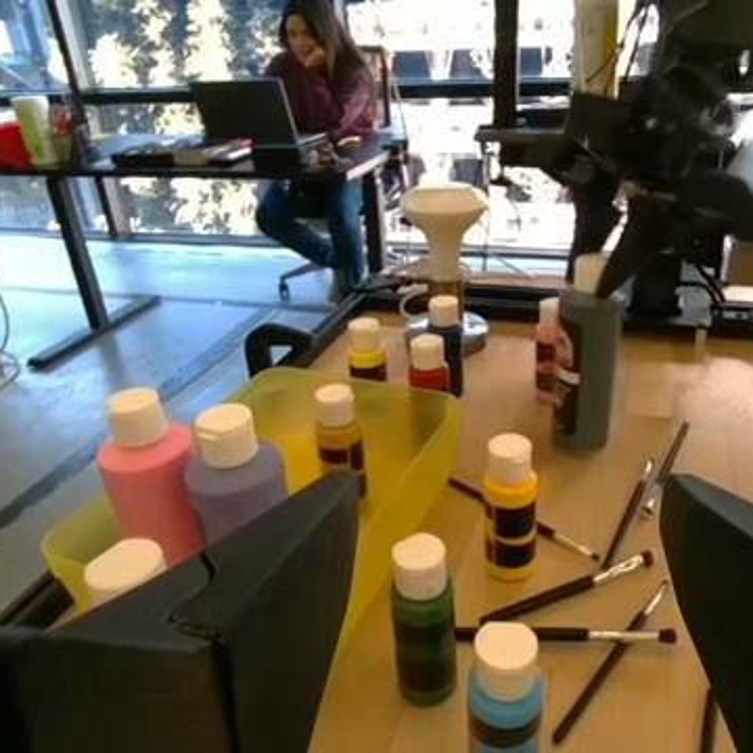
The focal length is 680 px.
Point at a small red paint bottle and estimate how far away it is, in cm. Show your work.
Pixel: (427, 375)
Edge pixels: (428, 333), (428, 388)
Size in the image = 388 - 333 = 55 px
Real size: about 4.6 cm
Distance = focal length * real size / size in the image = 680 * 4.6 / 55 = 56.9 cm
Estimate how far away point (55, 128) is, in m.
2.211
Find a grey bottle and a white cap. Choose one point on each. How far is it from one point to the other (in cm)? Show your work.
Grey bottle: pixel (590, 314), depth: about 50.7 cm
White cap: pixel (507, 639), depth: about 28.8 cm
Offset in the image plane: about 18.0 cm
Depth offset = 50.7 - 28.8 = 21.9 cm
Straight-line distance = sqrt(offset in the image plane^2 + depth offset^2) = sqrt(18.0^2 + 21.9^2) = 28.3 cm
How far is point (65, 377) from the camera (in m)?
2.599
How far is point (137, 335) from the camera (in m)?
2.915
